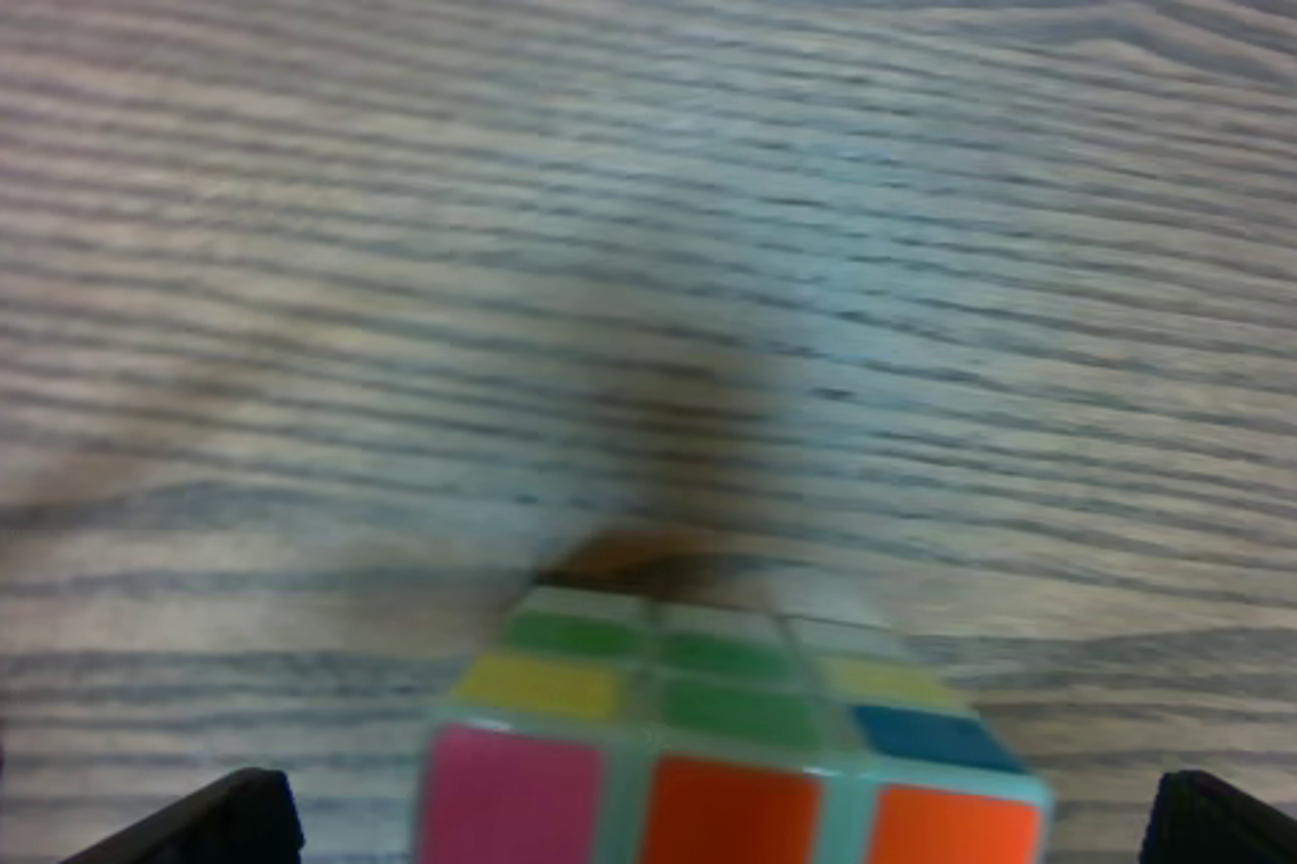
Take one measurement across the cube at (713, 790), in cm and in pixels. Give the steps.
True size ≈ 5.4 cm
Edges: (420, 790), (1047, 790)
Size in the image = 1047 − 420 = 627 px
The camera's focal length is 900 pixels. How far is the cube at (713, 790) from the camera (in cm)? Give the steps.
Distance = focal length × true size ÷ size in the image = 900 × 5.4 ÷ 627 = 7.8 cm
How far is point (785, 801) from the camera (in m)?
0.08
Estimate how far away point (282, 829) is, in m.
0.09
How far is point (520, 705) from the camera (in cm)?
7.8
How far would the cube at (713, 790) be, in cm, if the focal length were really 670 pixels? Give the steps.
Distance = focal length × true size ÷ size in the image = 670 × 5.4 ÷ 627 = 5.8 cm
